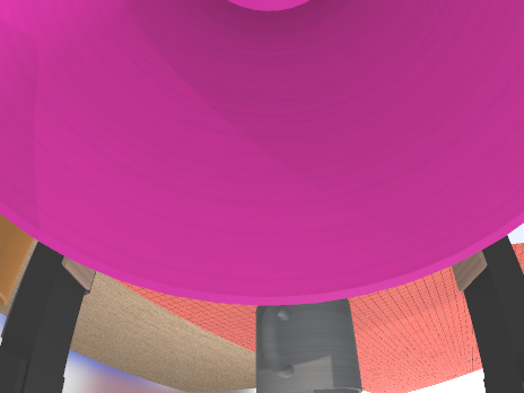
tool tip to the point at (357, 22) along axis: 0.03 metres.
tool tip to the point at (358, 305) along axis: 0.06 metres.
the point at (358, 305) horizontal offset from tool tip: Right 0.08 metres.
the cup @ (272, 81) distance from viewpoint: 0.08 metres.
